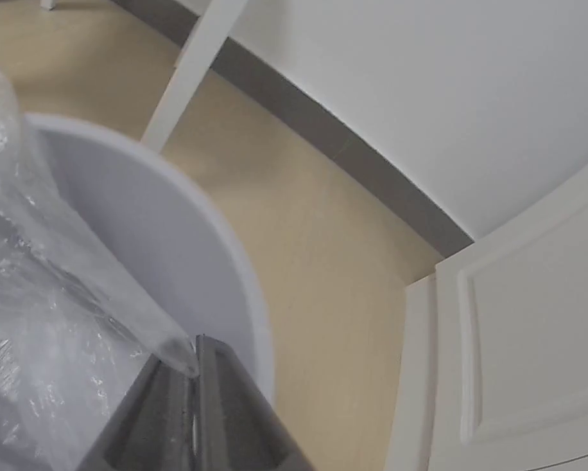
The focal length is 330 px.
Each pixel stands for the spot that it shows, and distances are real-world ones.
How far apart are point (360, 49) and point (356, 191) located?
33.0 centimetres

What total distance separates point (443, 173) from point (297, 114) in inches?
14.64

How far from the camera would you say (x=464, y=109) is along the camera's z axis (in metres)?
0.667

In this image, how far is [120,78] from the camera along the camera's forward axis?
0.511 m

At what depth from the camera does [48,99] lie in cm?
39.0

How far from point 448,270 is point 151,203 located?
2.031 ft

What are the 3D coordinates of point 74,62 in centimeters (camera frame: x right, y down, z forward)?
(-38.5, -30.8, 45.2)

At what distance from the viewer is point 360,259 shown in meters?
0.701

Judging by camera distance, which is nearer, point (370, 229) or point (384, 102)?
point (384, 102)

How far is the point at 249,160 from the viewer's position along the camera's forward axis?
622 millimetres

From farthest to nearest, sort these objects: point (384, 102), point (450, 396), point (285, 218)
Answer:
point (384, 102) > point (285, 218) > point (450, 396)

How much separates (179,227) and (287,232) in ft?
1.343

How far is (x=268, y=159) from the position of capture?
2.179ft

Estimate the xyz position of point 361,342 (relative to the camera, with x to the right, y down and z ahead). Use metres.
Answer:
(0.121, 0.184, 0.592)

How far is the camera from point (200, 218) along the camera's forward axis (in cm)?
18.8

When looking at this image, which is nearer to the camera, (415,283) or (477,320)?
(477,320)

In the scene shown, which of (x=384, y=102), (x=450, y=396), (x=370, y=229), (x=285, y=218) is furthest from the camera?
(x=370, y=229)

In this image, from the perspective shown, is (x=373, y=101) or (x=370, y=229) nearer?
(x=373, y=101)

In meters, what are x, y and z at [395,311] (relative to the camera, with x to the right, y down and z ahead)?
(0.207, 0.155, 0.695)

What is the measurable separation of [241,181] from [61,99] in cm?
34.3

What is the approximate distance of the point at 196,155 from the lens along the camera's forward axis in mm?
542

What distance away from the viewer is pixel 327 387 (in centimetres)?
50.1

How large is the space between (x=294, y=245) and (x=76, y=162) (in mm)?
454
